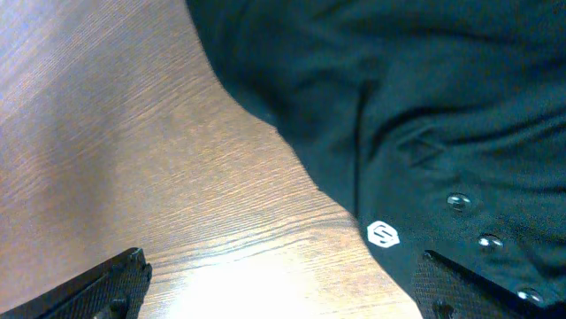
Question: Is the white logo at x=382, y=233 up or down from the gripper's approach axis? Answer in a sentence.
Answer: In the gripper's own frame, the vertical direction toward the white logo at x=382, y=233 is down.

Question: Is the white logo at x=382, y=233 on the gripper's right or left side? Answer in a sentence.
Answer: Horizontally, the white logo at x=382, y=233 is offset from the gripper to the right.

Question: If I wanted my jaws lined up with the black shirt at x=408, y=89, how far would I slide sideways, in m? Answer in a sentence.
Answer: For the fingers to line up with the black shirt at x=408, y=89, the hand should shift 0.088 m right.

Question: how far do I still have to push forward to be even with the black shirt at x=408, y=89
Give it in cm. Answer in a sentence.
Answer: The fingertips would draw level with the black shirt at x=408, y=89 after a forward move of 13.0 cm.

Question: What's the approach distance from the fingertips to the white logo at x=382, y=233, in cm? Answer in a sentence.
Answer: For the fingertips to be even with the white logo at x=382, y=233, the arm must advance 10.8 cm.

